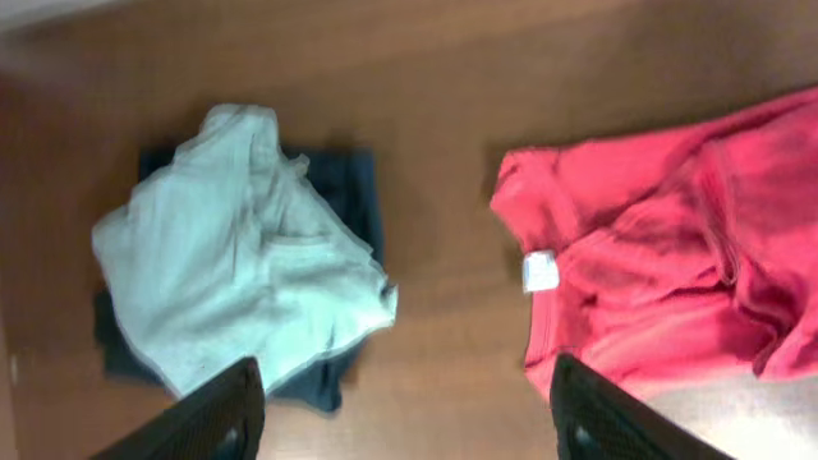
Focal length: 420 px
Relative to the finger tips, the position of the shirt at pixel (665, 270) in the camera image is higher.
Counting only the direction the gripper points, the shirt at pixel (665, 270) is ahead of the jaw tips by 23.5 cm.
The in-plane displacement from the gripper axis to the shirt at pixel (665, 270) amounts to 22.1 cm right and 11.5 cm down.
